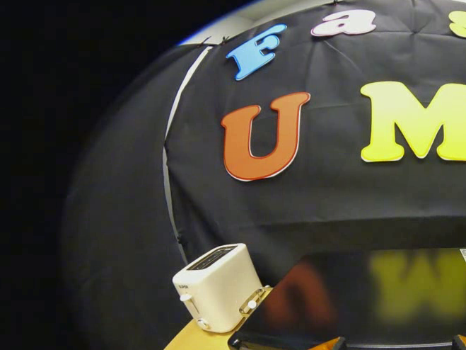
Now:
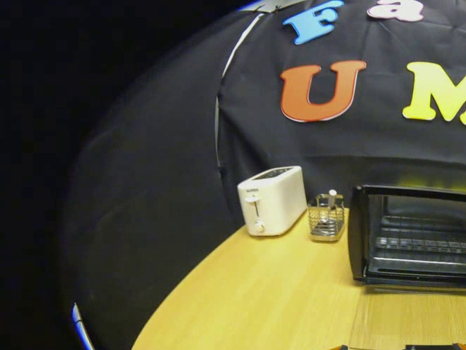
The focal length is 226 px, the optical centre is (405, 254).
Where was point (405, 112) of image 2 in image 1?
[365, 154]
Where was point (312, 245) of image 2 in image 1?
out of view
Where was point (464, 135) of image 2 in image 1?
[446, 175]
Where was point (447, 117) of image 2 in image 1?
[420, 153]
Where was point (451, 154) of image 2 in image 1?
[431, 202]
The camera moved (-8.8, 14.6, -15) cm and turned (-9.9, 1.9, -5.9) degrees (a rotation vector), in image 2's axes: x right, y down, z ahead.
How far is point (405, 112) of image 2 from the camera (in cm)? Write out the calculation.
In image 1: (365, 154)
Lens distortion: too large to triangulate
Depth by eye ≈ 62.3 cm
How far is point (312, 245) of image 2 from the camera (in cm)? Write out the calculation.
In image 1: out of view, so can't triangulate
Depth by eye ≈ 48.1 cm
